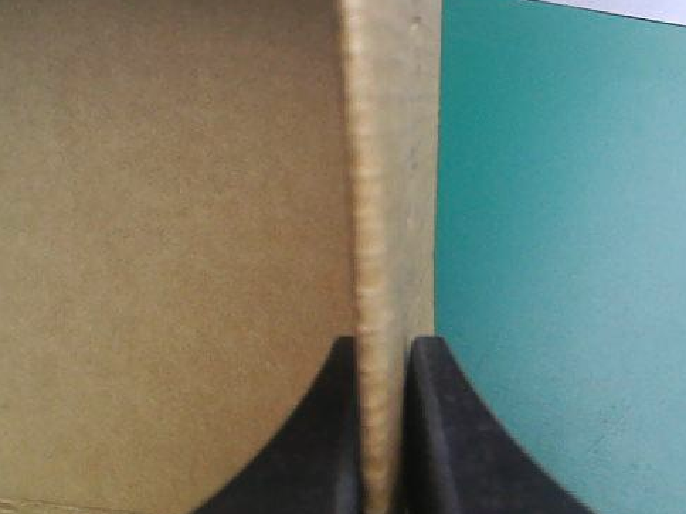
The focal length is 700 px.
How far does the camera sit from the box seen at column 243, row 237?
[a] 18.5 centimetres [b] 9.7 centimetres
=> [a]
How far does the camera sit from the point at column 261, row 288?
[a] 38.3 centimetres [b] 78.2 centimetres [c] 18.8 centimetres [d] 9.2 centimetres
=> [c]
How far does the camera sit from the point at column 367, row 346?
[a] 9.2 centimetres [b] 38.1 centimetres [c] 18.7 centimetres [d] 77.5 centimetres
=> [a]
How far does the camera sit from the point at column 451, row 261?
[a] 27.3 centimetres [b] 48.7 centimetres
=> [b]
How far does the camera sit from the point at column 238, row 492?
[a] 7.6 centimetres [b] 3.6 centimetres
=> [a]
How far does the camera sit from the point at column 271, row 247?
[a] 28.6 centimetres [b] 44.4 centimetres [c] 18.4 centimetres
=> [c]
